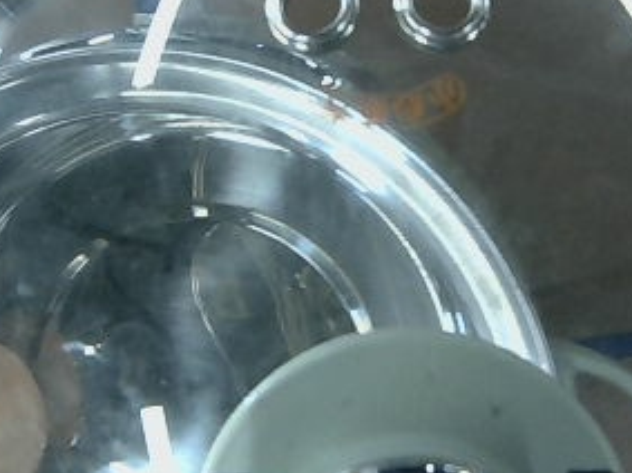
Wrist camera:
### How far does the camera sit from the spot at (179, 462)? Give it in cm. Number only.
26.9

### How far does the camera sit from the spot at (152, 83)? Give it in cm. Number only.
23.8

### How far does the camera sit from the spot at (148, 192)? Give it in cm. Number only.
26.2

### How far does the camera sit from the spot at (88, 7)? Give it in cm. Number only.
21.9

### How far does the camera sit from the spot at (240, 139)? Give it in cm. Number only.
25.8

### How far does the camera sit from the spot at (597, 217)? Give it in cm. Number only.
36.8

